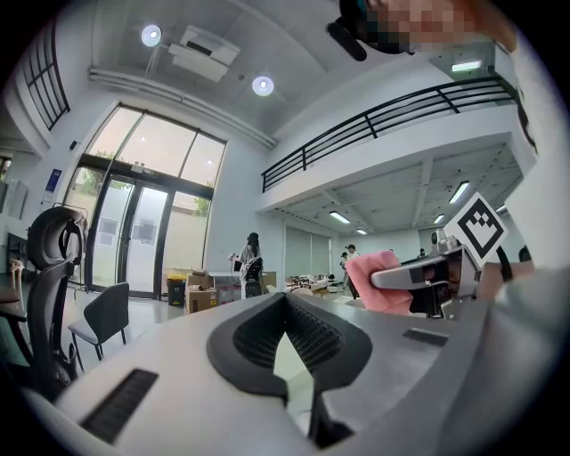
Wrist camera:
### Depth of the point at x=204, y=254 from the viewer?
2.821m

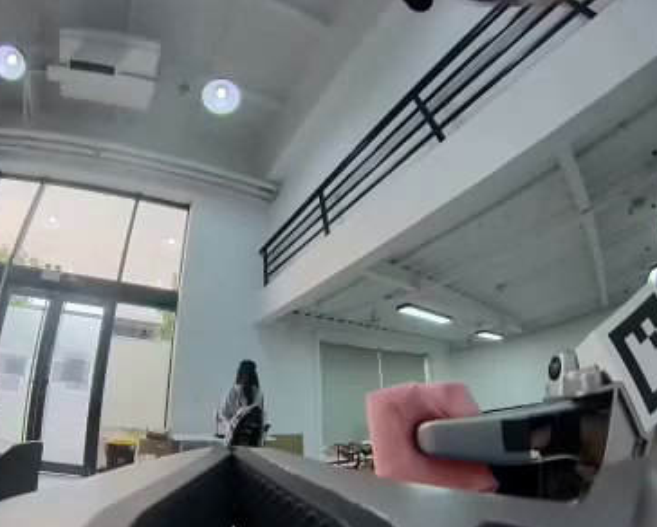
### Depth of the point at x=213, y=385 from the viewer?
3.198m

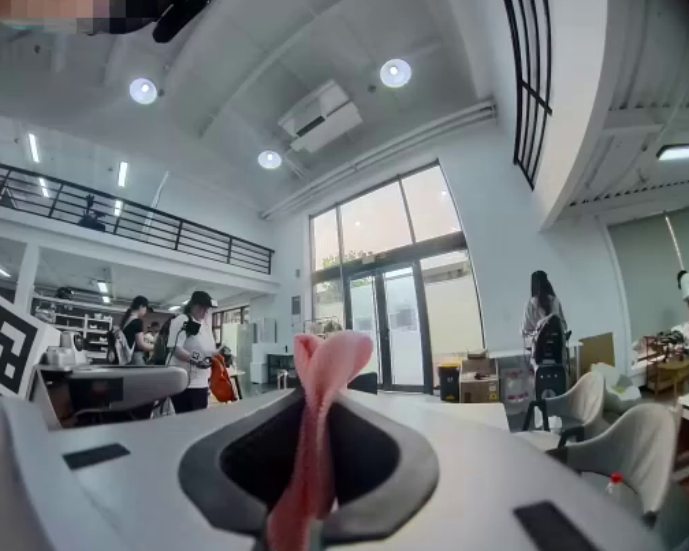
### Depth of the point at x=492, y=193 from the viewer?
3.156m

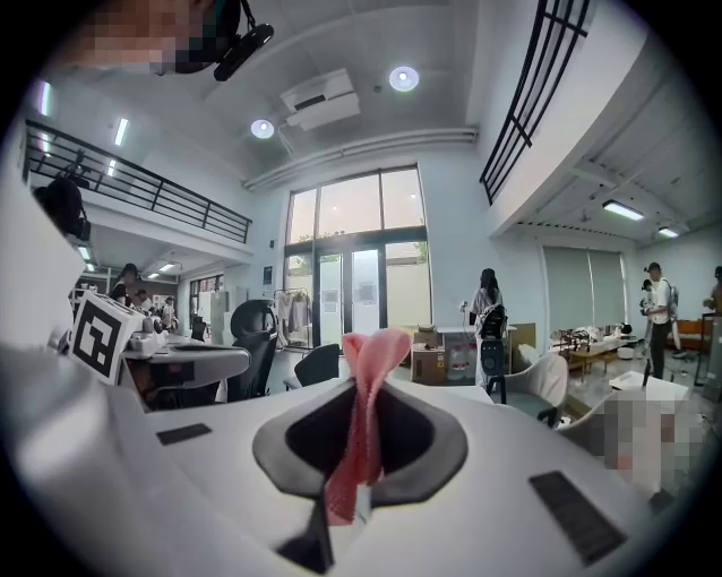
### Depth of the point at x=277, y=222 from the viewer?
4.132m

